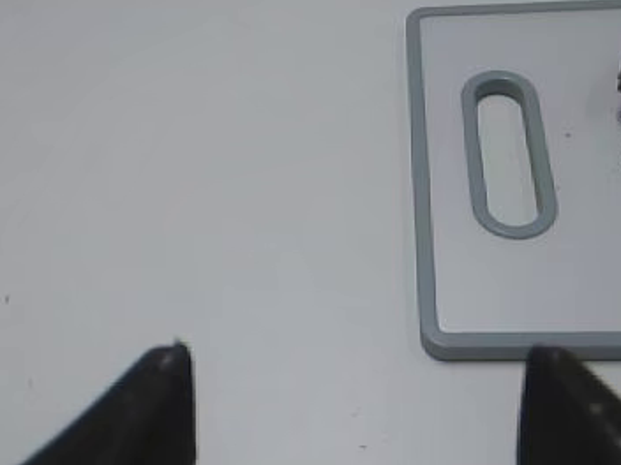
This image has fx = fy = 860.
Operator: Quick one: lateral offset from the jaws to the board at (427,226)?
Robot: right 1.5 inches
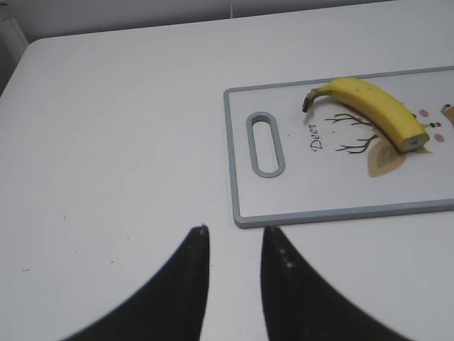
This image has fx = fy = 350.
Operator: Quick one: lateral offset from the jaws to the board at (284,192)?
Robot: right 2.3 inches
